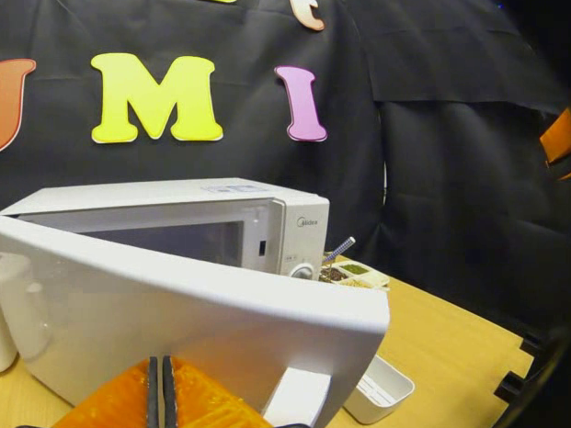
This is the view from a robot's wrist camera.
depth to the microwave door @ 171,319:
0.12 m
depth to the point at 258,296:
0.12 m
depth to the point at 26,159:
0.48 m
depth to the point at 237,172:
0.85 m
